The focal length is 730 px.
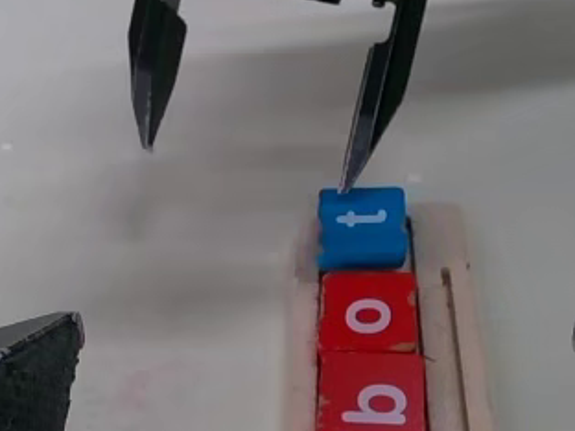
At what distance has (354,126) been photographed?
0.257m

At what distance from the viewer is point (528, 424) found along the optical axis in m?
0.201

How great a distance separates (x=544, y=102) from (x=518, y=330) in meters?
0.115

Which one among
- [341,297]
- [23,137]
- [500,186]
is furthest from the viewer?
[23,137]

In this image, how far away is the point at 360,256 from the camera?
0.787 ft

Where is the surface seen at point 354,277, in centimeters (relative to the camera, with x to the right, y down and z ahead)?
(2.2, 2.1, 23.7)

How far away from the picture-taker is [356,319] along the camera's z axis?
8.86 inches

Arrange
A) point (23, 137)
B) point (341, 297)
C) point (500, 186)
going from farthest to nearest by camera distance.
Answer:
1. point (23, 137)
2. point (500, 186)
3. point (341, 297)

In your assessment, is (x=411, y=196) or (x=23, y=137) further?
(x=23, y=137)

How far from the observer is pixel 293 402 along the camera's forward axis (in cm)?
21.0

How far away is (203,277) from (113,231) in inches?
1.69

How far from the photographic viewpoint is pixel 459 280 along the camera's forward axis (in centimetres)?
23.6

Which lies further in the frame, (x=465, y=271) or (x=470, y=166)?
(x=470, y=166)

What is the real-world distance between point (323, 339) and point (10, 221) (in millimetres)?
134

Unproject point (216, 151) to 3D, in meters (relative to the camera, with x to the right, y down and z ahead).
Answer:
(-0.029, -0.025, 0.293)

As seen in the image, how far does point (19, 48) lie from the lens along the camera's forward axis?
1.180 feet

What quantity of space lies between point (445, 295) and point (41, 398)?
17.2 centimetres

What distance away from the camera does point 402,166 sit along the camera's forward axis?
0.281 metres

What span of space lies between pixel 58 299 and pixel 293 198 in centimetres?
9.3

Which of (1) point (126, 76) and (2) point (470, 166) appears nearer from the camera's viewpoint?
(2) point (470, 166)

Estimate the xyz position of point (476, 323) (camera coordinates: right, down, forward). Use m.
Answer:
(0.059, 0.034, 0.225)

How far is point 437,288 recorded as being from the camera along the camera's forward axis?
236 mm

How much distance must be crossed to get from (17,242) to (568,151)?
210 mm
